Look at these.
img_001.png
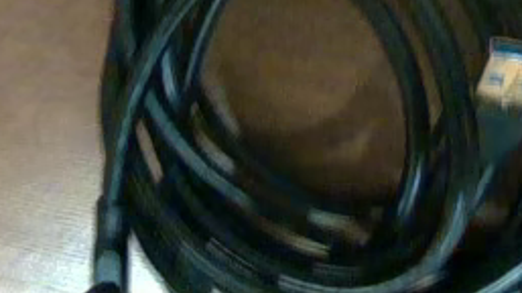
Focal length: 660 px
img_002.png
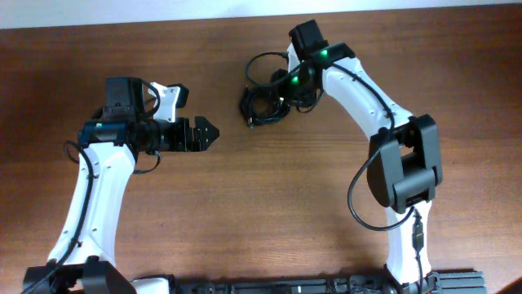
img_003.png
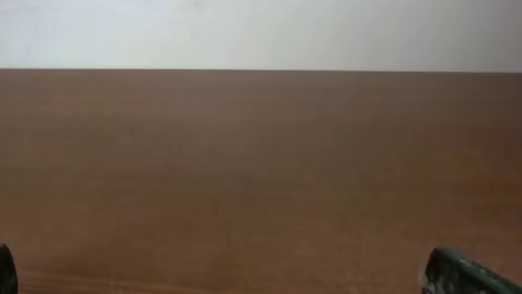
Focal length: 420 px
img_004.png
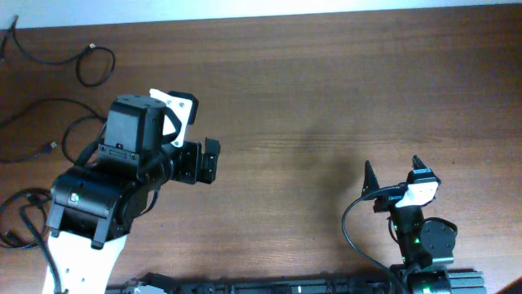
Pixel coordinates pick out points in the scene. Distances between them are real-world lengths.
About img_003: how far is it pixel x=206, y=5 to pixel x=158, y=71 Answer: 12.4 cm
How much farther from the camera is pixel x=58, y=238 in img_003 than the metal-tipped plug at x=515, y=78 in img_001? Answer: 21.7 cm
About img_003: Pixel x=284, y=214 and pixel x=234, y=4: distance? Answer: 33.3 cm
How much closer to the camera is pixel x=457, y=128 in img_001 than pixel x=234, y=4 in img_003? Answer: 44.6 cm
